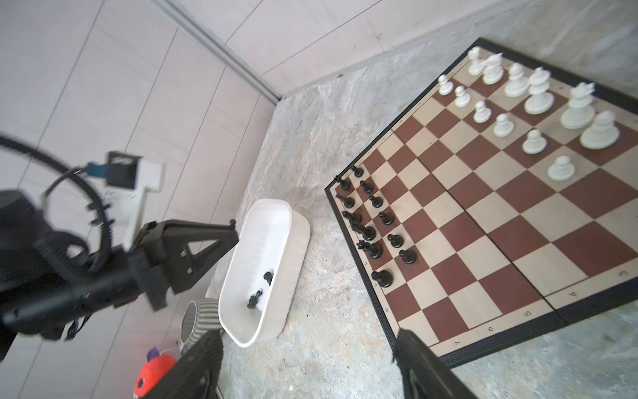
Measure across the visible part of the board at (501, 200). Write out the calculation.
Actual span ~ 31.0 cm
Edge pixels: (450, 65), (551, 330)
Span in the image = sqrt((551 - 450)**2 + (330 - 65)**2) = 284 px
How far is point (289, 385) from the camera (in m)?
0.359
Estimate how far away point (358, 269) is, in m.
0.321
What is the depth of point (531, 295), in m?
0.193
